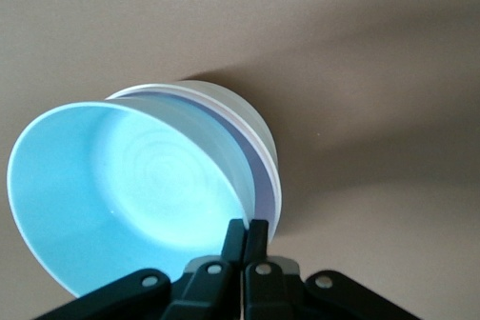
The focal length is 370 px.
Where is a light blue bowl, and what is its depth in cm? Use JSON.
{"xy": [130, 185], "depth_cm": 20.3}
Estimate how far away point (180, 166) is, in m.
0.198
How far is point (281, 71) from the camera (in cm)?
21.7
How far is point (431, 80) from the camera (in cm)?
20.1
